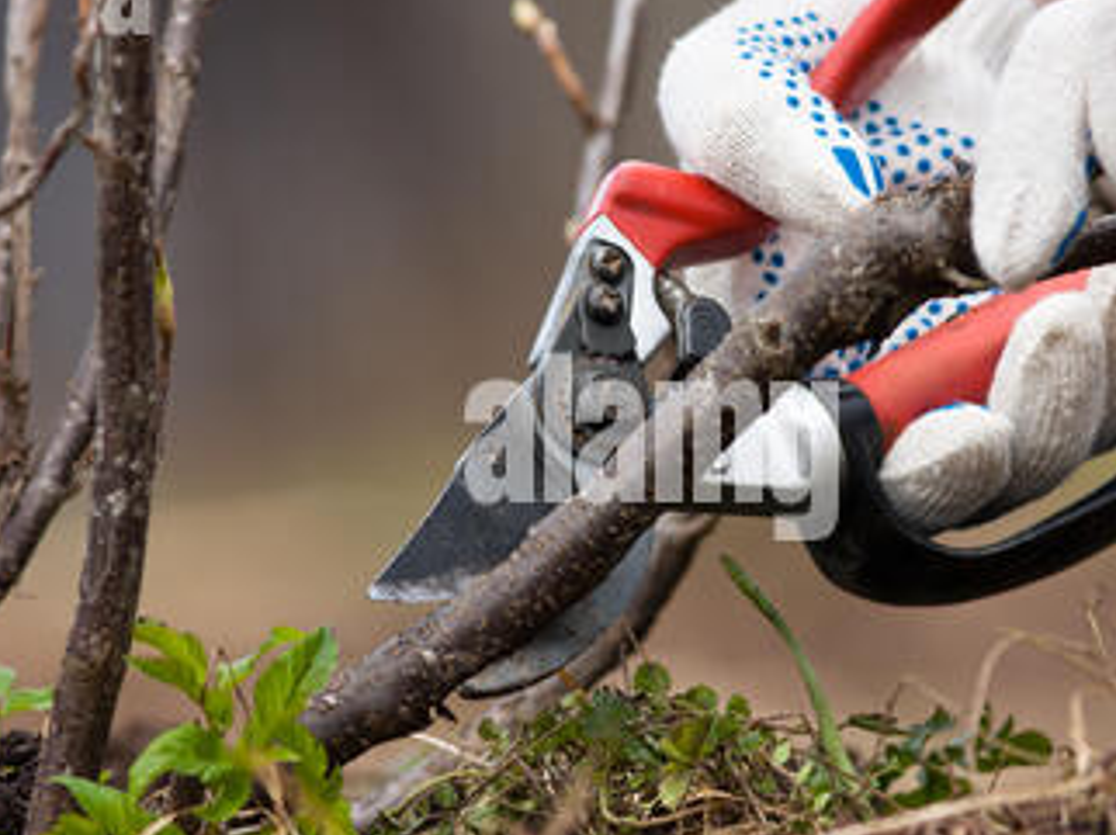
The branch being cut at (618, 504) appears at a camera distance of 21.0 inches.
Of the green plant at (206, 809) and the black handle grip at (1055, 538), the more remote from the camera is the black handle grip.
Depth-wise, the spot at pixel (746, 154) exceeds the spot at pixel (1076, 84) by 4.1 inches.
